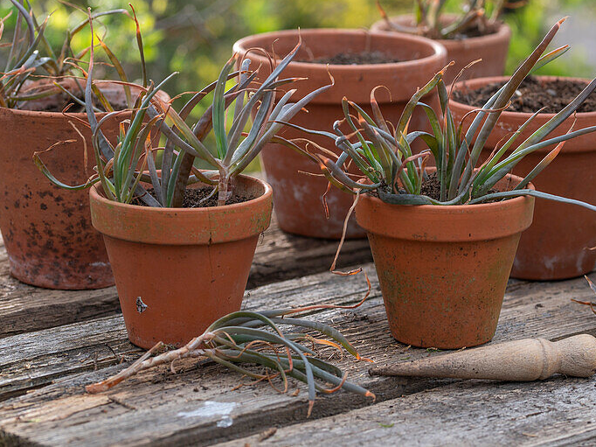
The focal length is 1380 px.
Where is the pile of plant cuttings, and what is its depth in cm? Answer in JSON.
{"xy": [262, 352], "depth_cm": 78.8}
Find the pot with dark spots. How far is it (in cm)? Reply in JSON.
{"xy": [40, 202], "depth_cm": 88.0}
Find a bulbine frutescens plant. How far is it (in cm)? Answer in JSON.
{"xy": [449, 144], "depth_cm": 80.5}
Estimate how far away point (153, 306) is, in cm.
79.6
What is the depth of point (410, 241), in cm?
79.7
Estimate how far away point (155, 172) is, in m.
0.798
